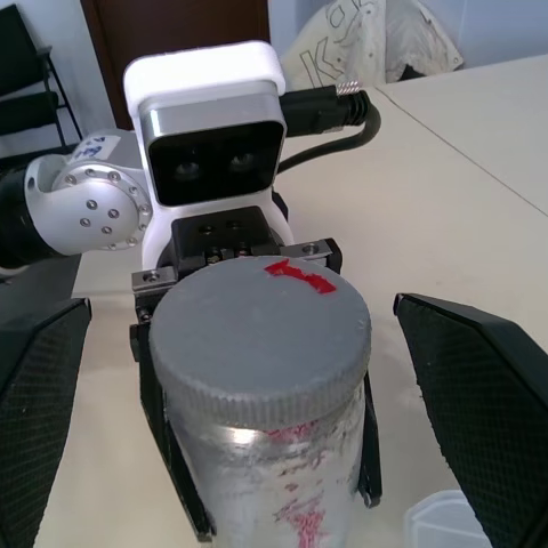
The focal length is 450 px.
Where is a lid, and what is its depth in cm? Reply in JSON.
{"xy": [260, 339], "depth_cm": 8.6}
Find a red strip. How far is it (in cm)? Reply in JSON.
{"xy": [281, 268], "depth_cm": 10.4}
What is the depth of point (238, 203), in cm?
16.4
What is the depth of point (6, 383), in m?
0.063
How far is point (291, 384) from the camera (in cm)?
7.7
